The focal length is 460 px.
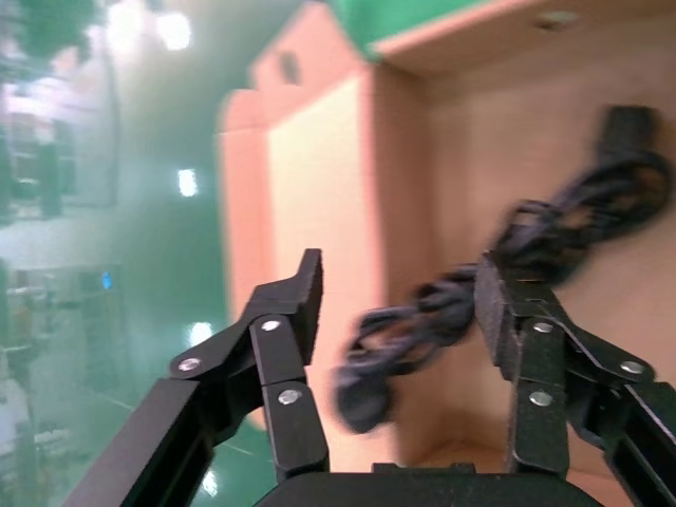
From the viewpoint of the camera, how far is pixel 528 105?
0.250m

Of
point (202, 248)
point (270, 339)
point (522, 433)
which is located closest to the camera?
point (522, 433)

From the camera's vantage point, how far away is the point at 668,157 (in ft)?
0.682

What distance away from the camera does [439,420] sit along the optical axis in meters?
0.286

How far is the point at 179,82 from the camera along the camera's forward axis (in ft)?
1.571

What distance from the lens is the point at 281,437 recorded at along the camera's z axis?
3.38 inches

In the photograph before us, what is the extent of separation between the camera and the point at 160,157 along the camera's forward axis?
509 mm

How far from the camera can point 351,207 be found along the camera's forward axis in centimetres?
31.9

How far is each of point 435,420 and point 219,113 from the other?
329 millimetres

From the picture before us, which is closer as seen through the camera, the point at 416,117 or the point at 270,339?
the point at 270,339

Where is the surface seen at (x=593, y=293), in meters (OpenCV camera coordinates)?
(0.134, 0.021, 0.232)

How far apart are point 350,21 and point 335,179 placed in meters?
0.116

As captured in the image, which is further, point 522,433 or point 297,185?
point 297,185

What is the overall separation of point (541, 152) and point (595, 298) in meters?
0.084

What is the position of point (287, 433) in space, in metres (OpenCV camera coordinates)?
(-0.009, 0.034, 0.087)

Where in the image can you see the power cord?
(558,222)

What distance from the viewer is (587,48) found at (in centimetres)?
22.7

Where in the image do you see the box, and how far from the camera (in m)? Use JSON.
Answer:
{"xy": [346, 190], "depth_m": 0.323}

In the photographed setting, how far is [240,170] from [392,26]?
17.0cm
